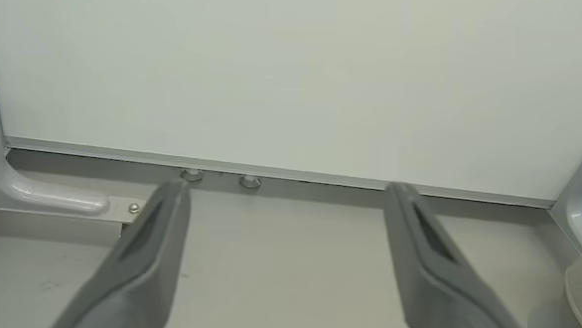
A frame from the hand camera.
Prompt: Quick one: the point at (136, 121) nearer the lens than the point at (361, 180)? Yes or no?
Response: Yes

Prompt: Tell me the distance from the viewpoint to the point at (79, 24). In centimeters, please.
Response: 60.7 cm

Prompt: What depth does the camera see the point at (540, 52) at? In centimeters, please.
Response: 69.9 cm

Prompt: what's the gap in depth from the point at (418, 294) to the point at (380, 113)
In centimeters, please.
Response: 65.2 cm

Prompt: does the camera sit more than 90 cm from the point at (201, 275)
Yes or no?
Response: No

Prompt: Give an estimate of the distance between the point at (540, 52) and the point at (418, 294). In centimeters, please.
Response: 72.5 cm

